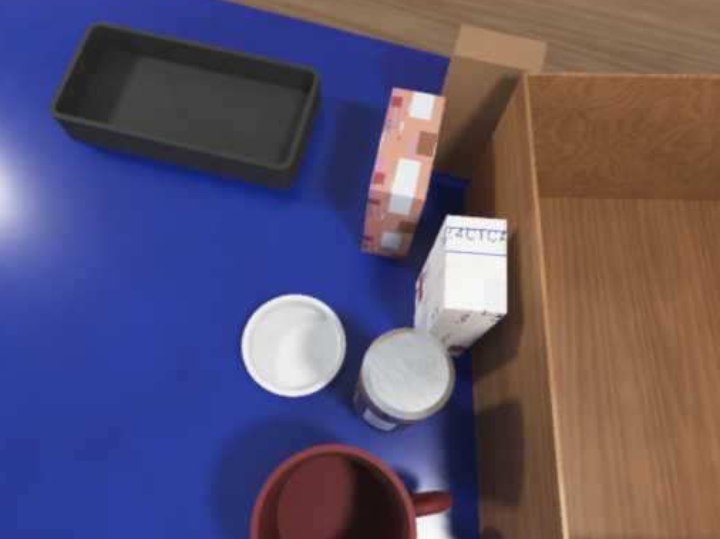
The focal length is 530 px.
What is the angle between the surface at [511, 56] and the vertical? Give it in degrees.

90°

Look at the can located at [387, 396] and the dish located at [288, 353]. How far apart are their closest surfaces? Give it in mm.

18mm

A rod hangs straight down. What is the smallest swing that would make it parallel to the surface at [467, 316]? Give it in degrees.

1°

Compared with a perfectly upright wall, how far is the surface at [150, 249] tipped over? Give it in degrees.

90°

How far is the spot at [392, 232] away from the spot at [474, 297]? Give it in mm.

119mm

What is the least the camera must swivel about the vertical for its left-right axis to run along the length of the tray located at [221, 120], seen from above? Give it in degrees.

14°

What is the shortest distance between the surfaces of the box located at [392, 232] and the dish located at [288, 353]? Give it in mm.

63mm

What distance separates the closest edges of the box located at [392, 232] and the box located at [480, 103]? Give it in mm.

8mm

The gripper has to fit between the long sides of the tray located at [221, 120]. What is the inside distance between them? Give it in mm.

98mm

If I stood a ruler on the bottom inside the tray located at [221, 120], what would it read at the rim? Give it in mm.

29mm

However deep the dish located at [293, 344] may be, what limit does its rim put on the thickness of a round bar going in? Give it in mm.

74mm

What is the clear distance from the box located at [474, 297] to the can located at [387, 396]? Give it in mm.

19mm

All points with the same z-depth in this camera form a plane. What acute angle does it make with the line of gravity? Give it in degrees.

69°

